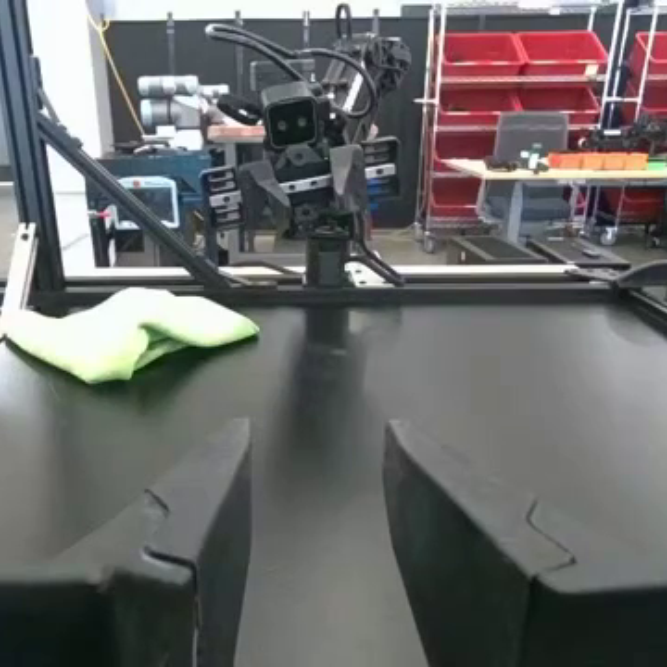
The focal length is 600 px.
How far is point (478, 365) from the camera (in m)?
0.575
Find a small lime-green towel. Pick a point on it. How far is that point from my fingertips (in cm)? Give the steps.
Where the fingertips would meet: at (323, 438), depth ≈ 10.9 cm
Small lime-green towel: at (104, 341), depth ≈ 56.1 cm
Forward = object depth - fingertip depth = 56.1 - 10.9 = 45.2 cm
Right of the fingertips ≈ -16.0 cm
Down from the fingertips ≈ -1.3 cm
Distance = √(forward² + right² + down²) = √(45.2² + (-16.0)² + (-1.3)²) = 48.0 cm
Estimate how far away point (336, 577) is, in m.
0.319
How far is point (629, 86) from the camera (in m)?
3.743
